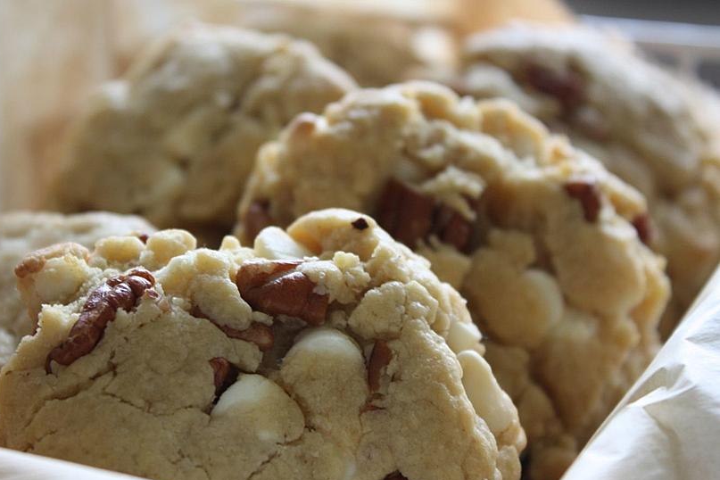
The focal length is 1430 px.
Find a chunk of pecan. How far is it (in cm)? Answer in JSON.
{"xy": [101, 314], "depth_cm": 19.2}
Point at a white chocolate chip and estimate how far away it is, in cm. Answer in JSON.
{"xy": [261, 408], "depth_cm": 19.0}
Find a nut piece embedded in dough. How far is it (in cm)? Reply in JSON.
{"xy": [281, 290], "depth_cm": 19.6}
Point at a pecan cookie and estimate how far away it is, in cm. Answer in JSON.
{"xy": [268, 376], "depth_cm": 19.5}
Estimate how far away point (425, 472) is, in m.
0.19
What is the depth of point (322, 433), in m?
0.19
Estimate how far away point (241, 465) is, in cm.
18.7
